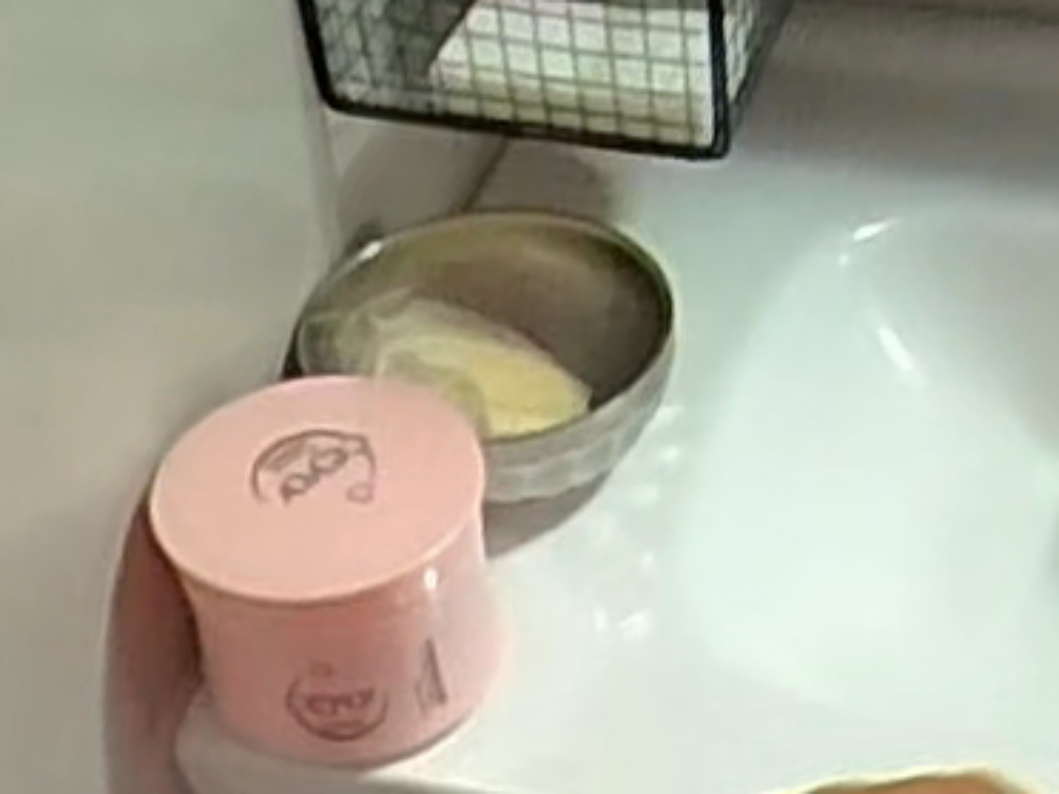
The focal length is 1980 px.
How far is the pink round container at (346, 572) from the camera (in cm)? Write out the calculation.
Edge pixels: (323, 375), (325, 766)
True size ~ 12.7 cm
Size in the image = sqrt((325 - 323)**2 + (766 - 375)**2) = 391 px
Distance from the camera = focal length * true size / size in the image = 1980 * 12.7 / 391 = 64.3 cm
